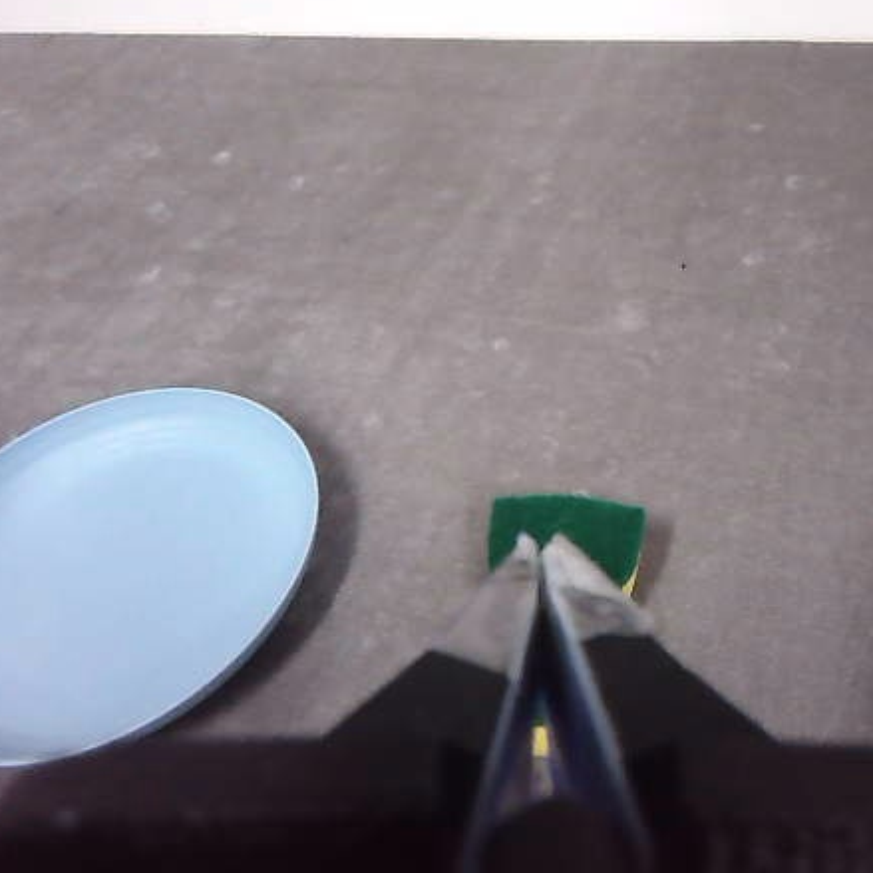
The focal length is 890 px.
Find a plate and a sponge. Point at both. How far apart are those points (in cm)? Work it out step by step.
Plate: at (114, 561), depth: about 42.2 cm
Sponge: at (609, 527), depth: about 37.2 cm
Difference in the image plane: about 23.0 cm
Depth difference = 42.2 - 37.2 = 5.0 cm
Total distance = sqrt(difference in the image plane^2 + depth difference^2) = sqrt(23.0^2 + 5.0^2) = 23.5 cm
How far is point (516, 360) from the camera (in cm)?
49.5
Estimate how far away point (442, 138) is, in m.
0.668
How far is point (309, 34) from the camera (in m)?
0.820
